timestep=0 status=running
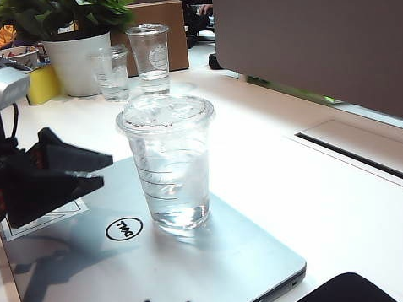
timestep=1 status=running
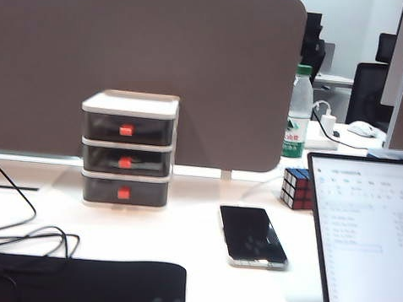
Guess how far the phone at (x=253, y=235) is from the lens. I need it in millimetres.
518 mm
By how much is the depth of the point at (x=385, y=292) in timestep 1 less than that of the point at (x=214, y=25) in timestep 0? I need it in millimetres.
657 mm
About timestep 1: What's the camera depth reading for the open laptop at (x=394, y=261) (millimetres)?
335 mm
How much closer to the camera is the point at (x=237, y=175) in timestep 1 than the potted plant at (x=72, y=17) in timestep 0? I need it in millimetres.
140 mm
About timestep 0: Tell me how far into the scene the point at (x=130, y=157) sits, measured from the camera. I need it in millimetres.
580 mm
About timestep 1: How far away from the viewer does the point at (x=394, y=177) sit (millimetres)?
382 mm
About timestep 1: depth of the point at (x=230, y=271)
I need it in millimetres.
444 mm
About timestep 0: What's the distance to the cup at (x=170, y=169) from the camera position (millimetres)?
364 mm
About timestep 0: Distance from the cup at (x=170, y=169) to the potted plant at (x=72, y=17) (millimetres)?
689 mm
